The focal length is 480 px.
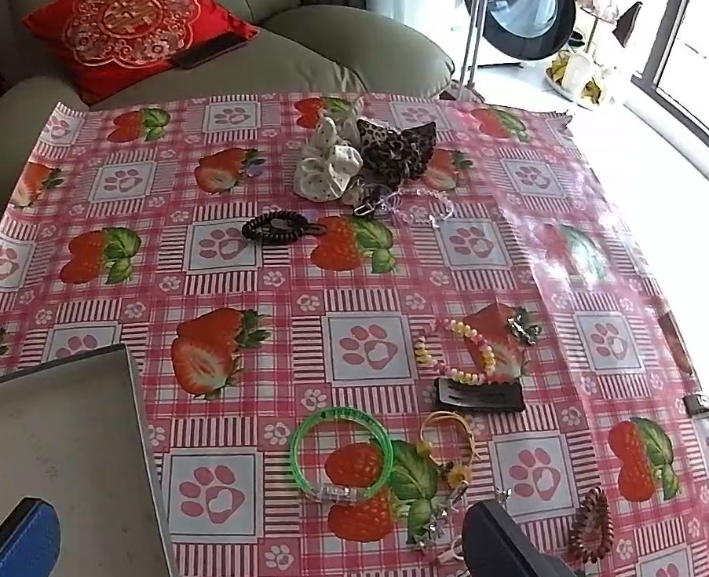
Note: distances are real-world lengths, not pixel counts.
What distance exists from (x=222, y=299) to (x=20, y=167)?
1.760 ft

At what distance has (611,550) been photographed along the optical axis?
0.317 m

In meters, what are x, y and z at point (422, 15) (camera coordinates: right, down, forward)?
(0.232, -0.806, 1.266)

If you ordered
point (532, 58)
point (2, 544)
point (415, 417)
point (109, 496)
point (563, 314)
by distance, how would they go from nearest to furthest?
point (2, 544) < point (109, 496) < point (415, 417) < point (563, 314) < point (532, 58)

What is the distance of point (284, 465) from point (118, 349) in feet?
0.523

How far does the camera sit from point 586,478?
1.168 feet

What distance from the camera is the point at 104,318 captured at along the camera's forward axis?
1.315 ft

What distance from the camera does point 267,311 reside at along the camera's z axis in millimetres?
423

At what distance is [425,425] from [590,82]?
2267 millimetres

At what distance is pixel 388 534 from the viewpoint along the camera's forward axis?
31.5cm

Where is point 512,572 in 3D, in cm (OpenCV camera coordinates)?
(3.6, 5.6, 8.5)

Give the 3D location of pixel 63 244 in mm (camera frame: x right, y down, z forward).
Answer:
(-309, -57, 455)

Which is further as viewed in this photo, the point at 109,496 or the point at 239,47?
the point at 239,47

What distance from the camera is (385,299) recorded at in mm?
445

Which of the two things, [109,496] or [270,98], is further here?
[270,98]

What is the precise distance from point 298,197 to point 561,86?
207.0 centimetres

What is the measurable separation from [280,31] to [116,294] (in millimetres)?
950

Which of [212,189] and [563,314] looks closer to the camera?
[563,314]

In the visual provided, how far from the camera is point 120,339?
390mm

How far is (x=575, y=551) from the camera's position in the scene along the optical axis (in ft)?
1.032

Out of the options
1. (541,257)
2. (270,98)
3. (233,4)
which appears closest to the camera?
(541,257)

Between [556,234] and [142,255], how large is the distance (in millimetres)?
457

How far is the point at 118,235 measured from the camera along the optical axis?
1.532 feet
